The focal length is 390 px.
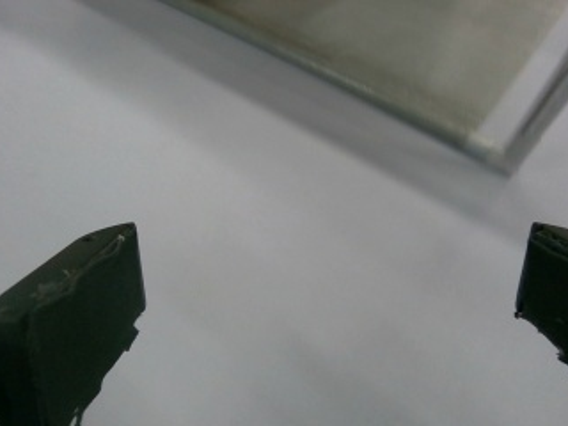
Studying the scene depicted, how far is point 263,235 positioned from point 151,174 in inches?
3.02

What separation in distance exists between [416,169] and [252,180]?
0.311ft

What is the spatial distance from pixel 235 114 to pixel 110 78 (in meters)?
0.096

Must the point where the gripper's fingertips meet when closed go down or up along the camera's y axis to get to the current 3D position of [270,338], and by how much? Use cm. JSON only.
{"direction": "down", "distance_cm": 4.9}

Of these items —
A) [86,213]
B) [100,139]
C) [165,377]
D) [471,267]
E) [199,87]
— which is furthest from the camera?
[199,87]

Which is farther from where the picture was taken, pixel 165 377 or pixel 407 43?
pixel 407 43

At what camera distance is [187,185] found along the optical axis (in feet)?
0.718

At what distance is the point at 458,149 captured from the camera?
230mm

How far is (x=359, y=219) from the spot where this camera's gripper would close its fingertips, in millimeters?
97

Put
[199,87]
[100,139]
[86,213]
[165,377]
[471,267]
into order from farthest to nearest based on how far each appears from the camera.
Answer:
[199,87]
[100,139]
[86,213]
[471,267]
[165,377]

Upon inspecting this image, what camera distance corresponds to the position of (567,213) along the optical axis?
0.671 feet

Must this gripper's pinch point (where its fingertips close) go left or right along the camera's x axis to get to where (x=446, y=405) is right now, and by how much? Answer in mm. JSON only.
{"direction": "right", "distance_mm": 54}

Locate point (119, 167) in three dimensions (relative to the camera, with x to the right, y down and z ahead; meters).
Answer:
(-0.095, -0.026, 0.227)

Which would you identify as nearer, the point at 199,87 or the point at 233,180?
the point at 233,180

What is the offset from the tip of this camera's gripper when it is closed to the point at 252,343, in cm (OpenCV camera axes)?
(-2.6, 5.1, 5.9)

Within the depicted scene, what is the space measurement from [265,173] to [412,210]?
0.085 m

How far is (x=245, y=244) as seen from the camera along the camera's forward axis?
0.198 meters

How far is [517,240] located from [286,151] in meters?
0.135

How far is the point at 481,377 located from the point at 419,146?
0.132m

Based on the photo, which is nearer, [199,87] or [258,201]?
[258,201]

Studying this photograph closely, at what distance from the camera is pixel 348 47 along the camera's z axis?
28.4 cm

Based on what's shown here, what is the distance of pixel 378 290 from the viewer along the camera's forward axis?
18.3cm

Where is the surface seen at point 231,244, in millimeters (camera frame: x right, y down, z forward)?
(-27, 16, 198)

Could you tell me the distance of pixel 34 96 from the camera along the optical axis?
0.261 metres

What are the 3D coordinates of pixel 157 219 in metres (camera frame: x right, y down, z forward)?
(-0.067, 0.003, 0.207)

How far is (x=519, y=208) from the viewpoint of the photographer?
0.679 feet

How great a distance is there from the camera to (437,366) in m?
0.164
